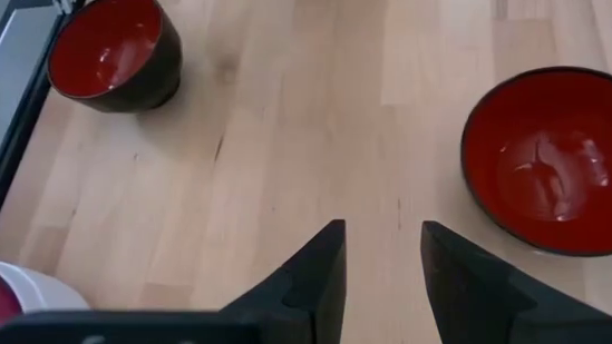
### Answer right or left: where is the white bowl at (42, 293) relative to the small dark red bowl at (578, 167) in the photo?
left

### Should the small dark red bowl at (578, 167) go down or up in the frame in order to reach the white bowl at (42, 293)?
down

